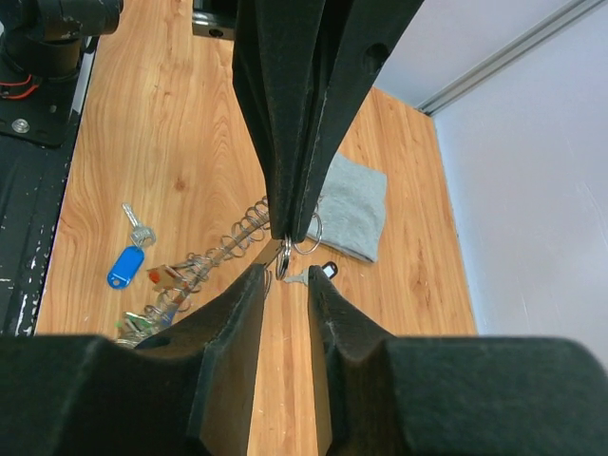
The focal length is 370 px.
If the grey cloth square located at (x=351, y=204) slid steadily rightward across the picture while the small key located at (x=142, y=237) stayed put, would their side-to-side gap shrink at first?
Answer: No.
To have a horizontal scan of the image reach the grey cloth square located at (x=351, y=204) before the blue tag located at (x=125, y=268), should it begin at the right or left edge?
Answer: Right.
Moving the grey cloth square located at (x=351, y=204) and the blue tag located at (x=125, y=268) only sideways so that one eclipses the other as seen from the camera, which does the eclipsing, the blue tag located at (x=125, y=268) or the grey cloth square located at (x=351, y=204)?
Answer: The blue tag.
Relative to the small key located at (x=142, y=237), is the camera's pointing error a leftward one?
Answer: No.
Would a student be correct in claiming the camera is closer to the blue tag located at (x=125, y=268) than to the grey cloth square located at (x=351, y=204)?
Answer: Yes.
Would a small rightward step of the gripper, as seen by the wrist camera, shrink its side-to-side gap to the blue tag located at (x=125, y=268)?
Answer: No.
